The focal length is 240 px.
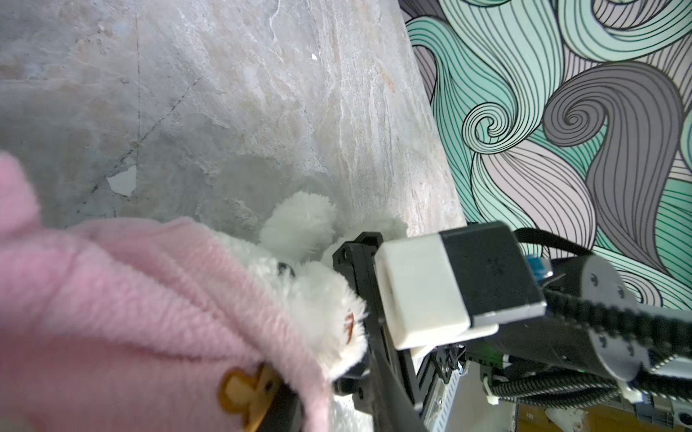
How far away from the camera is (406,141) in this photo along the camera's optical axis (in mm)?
451

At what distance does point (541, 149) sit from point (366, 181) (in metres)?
0.463

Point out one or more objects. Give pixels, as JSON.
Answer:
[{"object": "pink shirt", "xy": [130, 317]}]

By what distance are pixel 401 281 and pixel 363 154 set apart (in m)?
0.299

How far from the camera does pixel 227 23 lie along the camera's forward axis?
231mm

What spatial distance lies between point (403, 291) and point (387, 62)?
46.4 cm

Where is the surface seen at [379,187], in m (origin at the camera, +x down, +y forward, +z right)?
(-0.051, 0.374, 0.060)

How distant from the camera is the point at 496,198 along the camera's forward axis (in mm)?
638

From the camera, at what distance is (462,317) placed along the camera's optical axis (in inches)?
2.90

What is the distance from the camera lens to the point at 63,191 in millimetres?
146

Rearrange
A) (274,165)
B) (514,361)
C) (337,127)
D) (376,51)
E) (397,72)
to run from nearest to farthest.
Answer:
(514,361) → (274,165) → (337,127) → (376,51) → (397,72)

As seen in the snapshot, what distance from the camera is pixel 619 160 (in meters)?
0.480

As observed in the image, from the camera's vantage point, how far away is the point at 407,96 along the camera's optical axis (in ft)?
1.555

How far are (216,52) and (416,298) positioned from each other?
10.20 inches

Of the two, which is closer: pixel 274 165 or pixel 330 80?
pixel 274 165

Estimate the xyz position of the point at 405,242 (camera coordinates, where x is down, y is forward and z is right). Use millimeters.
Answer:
(6, 83, 22)

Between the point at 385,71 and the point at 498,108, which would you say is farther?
the point at 498,108

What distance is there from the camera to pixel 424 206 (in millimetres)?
472
